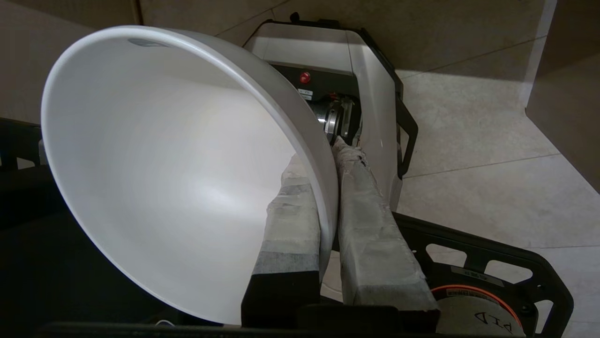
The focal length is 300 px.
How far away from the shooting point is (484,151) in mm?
907

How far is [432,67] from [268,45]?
47.1cm

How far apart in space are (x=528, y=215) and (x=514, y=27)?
566mm

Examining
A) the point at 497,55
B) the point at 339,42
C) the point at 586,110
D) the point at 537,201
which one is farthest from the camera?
the point at 537,201

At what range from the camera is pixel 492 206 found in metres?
0.97

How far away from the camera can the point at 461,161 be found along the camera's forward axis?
0.94 m

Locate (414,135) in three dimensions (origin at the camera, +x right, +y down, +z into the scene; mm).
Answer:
(279, -86, 751)

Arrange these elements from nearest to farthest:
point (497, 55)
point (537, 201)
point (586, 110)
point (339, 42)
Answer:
point (586, 110), point (339, 42), point (497, 55), point (537, 201)

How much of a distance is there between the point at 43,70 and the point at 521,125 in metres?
1.38

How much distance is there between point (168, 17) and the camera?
1077mm

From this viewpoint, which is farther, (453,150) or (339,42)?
(453,150)

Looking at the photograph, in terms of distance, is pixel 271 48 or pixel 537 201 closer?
pixel 271 48

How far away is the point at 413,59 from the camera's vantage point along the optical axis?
2.846 ft

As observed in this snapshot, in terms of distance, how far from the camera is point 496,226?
1.00 metres

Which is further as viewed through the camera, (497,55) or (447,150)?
(447,150)

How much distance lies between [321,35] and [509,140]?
625 millimetres

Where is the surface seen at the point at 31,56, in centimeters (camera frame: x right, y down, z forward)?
(-75.4, -31.5, 83.2)

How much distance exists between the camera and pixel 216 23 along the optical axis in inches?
40.45

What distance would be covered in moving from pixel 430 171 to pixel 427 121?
6.78 inches

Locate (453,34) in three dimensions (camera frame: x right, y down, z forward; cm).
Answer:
(40.7, -36.3, 80.8)

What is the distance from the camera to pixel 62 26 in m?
0.89

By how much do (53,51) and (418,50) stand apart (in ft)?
3.49

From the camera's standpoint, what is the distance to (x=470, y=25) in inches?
30.87
